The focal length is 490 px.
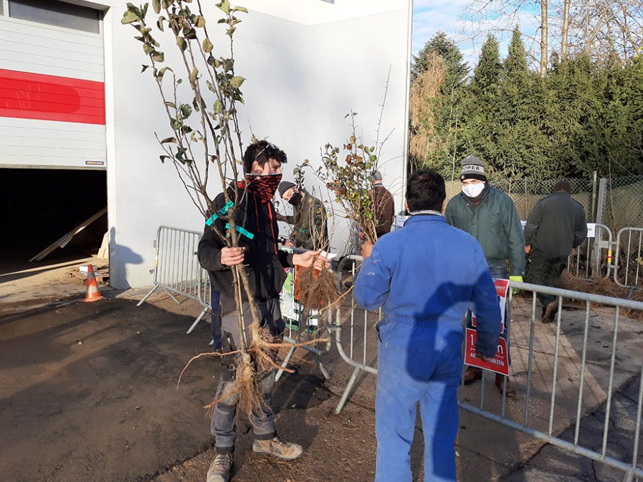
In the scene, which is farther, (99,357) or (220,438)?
(99,357)

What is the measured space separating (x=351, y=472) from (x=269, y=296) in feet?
4.15

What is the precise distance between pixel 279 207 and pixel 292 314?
520 centimetres

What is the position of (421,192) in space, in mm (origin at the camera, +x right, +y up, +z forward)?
(527, 256, 2600)

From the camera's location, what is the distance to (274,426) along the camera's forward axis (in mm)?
3318

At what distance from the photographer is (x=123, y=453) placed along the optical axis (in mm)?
3349

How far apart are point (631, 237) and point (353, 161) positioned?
7527 millimetres

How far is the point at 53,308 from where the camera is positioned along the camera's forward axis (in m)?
6.73

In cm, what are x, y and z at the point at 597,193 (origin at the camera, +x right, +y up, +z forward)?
(634, 108, 1129)

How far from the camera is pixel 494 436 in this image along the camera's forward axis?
3.67 metres

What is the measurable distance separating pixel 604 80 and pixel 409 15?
5867 mm

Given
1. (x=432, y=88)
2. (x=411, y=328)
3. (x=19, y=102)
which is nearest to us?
(x=411, y=328)

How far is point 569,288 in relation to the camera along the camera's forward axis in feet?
25.9

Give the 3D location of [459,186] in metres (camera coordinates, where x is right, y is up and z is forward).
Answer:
(4.32, 1.70, 15.36)

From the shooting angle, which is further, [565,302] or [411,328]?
[565,302]

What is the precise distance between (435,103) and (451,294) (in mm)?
19210

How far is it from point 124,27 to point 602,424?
7.98 meters

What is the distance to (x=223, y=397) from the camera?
2.94 m

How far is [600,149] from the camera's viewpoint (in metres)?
12.2

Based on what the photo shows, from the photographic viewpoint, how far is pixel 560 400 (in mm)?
4298

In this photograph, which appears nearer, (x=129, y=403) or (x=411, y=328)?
(x=411, y=328)

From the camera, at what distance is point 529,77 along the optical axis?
594 inches

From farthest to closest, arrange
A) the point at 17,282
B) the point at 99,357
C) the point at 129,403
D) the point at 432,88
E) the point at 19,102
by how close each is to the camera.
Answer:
the point at 432,88, the point at 17,282, the point at 19,102, the point at 99,357, the point at 129,403
